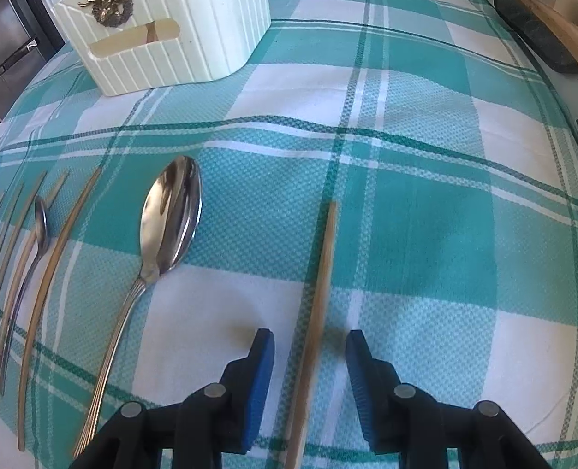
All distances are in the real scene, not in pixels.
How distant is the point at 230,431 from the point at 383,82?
22.2cm

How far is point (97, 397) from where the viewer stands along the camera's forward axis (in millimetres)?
113

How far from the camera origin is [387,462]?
0.304ft

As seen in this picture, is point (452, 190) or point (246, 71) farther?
point (246, 71)

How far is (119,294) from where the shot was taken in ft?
0.446

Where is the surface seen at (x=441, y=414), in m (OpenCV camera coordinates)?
(0.042, 0.049, 0.059)

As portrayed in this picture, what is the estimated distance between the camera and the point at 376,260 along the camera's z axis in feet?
0.430

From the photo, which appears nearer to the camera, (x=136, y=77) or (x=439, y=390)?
(x=439, y=390)

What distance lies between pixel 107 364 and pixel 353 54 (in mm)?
278

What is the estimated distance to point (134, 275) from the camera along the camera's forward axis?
0.140 metres

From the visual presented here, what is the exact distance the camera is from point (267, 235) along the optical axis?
14.1 cm

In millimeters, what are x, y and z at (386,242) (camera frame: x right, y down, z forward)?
(48, 3, 134)

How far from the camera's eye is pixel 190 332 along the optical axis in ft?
0.412

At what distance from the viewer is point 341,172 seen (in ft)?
0.499

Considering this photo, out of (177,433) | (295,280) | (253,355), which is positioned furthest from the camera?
(295,280)

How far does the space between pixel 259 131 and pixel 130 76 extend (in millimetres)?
145

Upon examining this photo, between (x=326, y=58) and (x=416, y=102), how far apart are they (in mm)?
81
